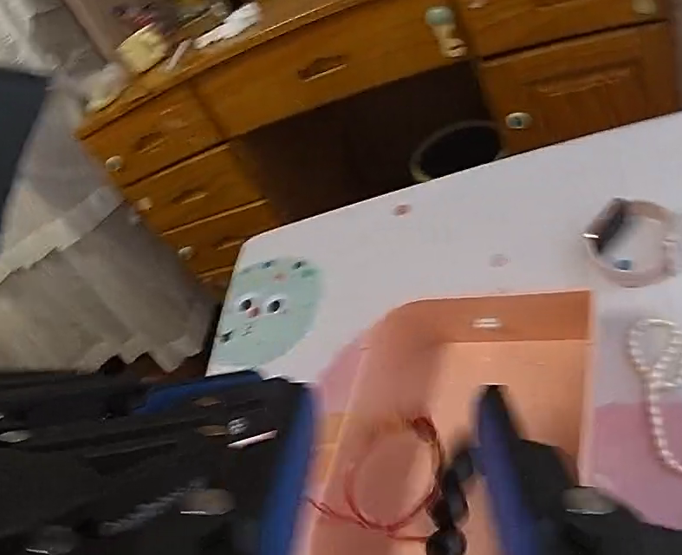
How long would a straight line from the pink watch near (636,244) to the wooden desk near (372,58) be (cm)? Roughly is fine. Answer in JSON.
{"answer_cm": 65}

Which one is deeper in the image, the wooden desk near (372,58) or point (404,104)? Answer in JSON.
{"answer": "point (404,104)"}

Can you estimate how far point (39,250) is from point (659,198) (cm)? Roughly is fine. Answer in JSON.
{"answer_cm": 135}

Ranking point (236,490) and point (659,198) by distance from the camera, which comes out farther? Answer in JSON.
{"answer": "point (659,198)"}

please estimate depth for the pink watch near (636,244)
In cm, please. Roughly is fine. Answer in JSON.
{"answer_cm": 34}

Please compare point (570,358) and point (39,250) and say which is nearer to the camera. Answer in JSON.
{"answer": "point (570,358)"}

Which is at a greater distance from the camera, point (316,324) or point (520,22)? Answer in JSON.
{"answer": "point (520,22)"}

